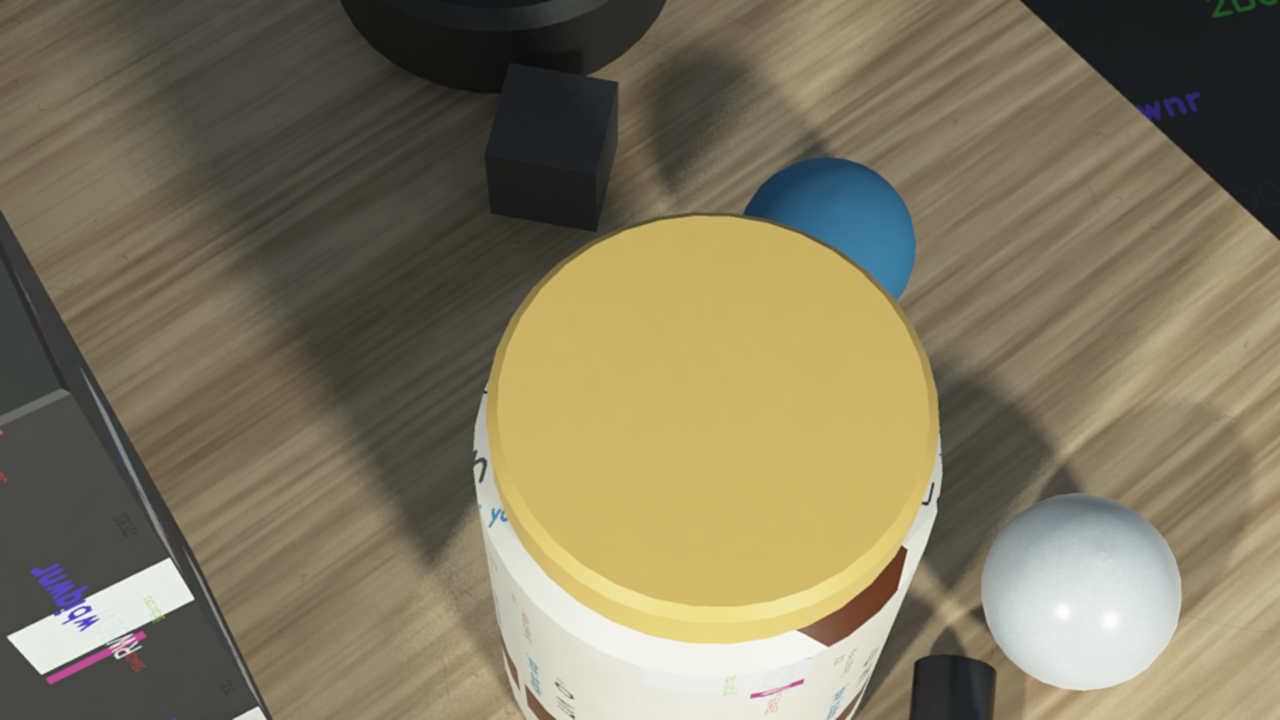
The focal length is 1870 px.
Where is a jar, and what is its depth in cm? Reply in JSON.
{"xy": [704, 475], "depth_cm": 31.0}
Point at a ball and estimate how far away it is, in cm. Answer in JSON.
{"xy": [1081, 591], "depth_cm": 38.9}
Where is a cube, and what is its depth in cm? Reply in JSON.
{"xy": [552, 147], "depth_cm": 45.3}
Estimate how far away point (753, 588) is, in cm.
30.1
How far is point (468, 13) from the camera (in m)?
0.462
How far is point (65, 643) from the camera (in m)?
0.296
